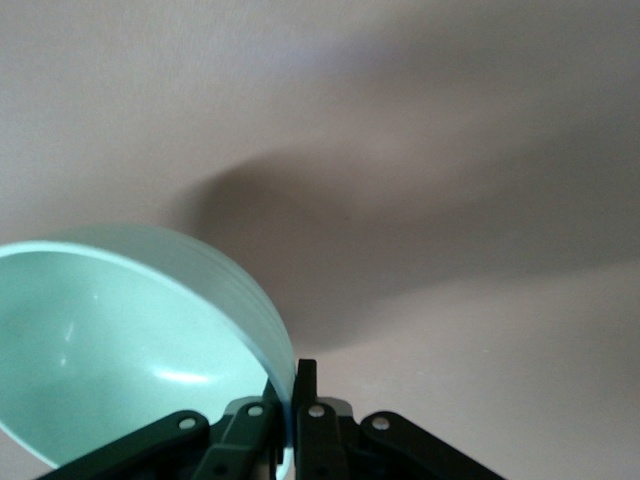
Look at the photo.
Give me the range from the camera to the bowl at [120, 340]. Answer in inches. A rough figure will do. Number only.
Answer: 7
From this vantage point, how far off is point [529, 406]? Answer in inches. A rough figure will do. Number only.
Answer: 10
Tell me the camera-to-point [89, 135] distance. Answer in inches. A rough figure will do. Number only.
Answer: 8
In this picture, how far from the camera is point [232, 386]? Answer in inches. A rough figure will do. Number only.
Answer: 7
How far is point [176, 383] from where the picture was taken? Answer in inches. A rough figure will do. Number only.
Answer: 7
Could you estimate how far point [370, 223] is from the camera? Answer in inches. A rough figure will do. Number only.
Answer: 8
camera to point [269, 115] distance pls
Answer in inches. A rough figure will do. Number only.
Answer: 7
